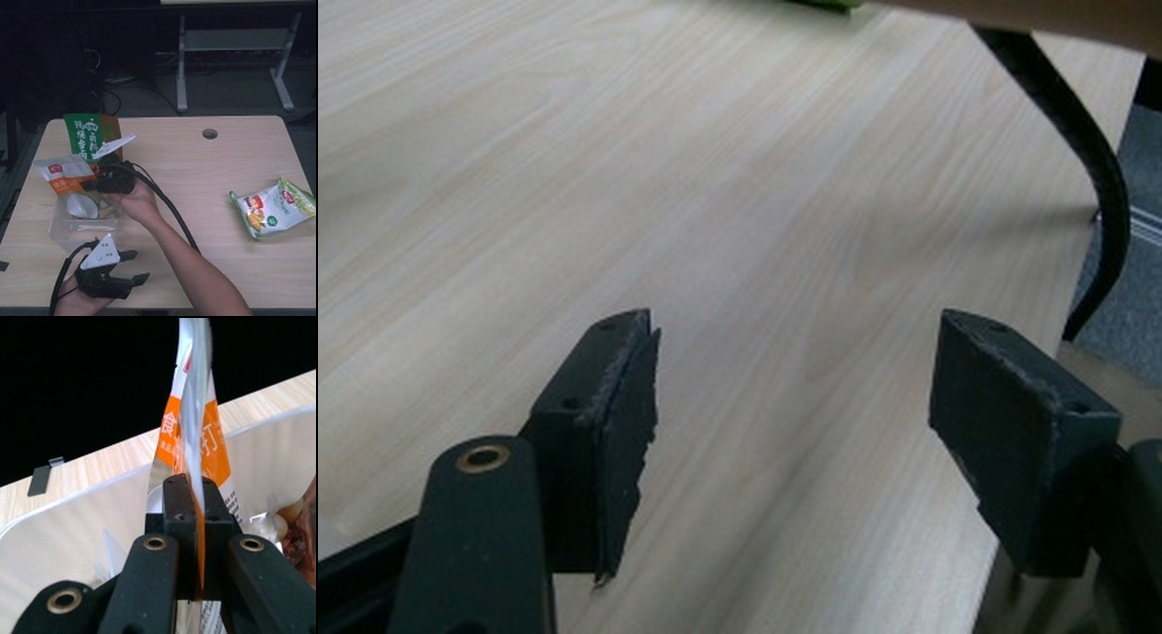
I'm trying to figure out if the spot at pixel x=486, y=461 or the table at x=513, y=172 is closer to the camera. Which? spot at pixel x=486, y=461
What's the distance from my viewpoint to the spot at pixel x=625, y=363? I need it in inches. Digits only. 3.3
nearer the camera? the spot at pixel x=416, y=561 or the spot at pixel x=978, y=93 spot at pixel x=416, y=561
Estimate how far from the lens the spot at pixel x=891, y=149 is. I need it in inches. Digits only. 10.0
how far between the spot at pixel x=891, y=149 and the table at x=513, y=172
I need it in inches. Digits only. 6.3
